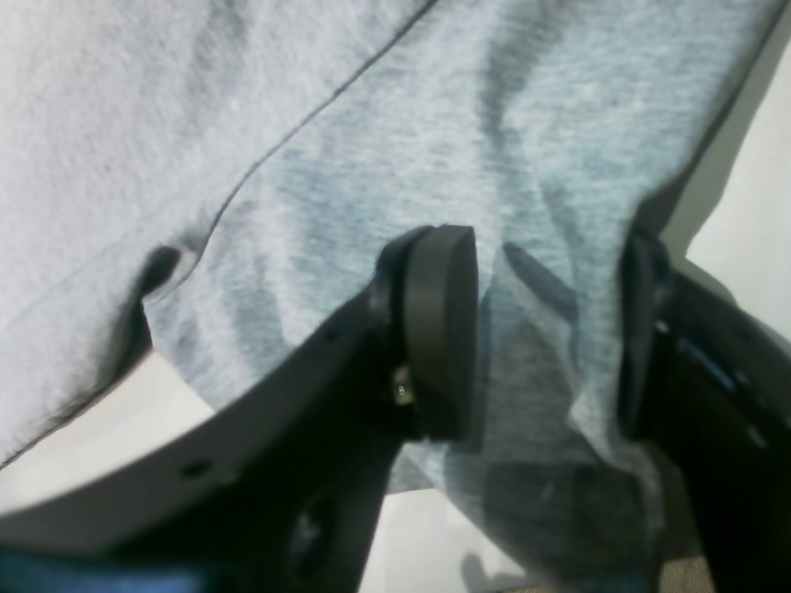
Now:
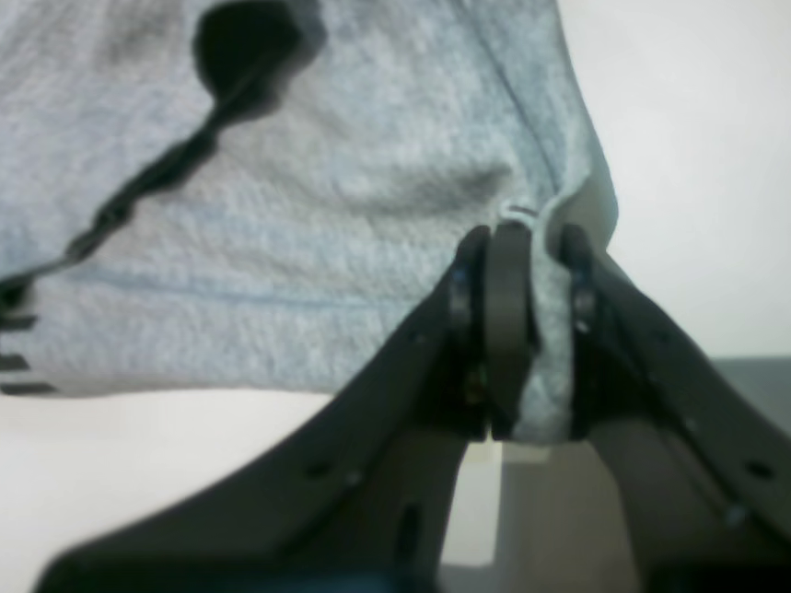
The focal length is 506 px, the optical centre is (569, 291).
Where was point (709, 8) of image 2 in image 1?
out of view
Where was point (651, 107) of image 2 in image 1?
out of view
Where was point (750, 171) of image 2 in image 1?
out of view
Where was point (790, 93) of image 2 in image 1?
out of view
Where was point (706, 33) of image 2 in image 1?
out of view
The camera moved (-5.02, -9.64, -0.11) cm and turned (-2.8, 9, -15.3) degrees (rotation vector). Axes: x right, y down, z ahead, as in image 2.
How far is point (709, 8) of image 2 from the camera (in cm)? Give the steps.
Match in image 1: out of view, so can't triangulate
Depth by eye ≈ 14.0 cm
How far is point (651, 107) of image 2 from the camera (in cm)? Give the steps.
Match in image 1: out of view, so can't triangulate
Depth by eye ≈ 14.3 cm
